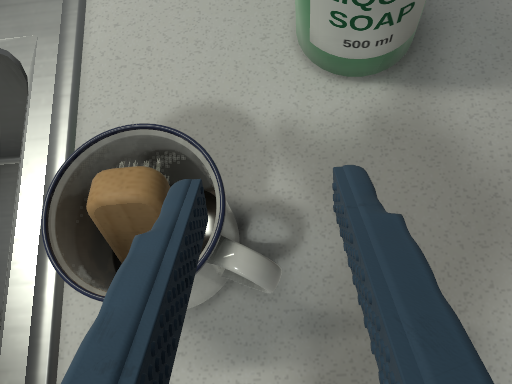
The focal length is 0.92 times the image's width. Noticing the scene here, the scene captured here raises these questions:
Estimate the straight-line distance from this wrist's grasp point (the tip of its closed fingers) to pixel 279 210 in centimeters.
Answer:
13.0

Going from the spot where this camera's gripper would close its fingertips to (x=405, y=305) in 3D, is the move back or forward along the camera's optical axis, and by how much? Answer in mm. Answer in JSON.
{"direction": "back", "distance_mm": 75}

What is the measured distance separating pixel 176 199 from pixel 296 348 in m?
0.155

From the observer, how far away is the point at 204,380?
0.268m

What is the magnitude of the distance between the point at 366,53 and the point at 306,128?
0.060m

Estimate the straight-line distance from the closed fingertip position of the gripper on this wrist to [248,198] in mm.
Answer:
134

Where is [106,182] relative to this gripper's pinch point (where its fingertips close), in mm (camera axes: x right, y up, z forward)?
(-71, 5, 40)

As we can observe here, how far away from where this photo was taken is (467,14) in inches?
13.00

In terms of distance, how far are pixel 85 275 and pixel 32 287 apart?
0.086 m

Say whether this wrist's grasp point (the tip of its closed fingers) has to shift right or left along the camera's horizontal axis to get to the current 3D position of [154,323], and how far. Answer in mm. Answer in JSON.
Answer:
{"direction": "left", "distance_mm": 26}

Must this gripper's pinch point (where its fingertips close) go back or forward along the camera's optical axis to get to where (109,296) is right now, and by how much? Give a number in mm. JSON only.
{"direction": "back", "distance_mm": 61}

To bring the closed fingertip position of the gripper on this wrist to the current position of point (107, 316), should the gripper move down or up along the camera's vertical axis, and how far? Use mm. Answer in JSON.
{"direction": "down", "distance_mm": 26}

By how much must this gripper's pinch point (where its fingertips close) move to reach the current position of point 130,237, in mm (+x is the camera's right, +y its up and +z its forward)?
(-65, -21, 58)

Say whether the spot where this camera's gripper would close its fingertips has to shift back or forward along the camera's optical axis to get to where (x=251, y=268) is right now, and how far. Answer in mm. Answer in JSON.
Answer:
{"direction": "forward", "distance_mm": 48}

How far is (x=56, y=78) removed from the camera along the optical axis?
0.343m

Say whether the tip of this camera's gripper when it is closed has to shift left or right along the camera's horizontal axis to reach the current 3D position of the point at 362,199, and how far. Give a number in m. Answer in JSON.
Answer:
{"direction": "right", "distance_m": 0.026}

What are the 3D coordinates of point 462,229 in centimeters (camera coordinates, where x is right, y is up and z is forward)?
(12.4, -2.2, 28.2)

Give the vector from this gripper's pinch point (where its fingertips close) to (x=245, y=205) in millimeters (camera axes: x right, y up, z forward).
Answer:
(-11, -8, 132)

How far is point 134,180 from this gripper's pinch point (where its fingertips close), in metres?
0.070

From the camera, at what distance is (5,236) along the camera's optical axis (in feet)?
1.620
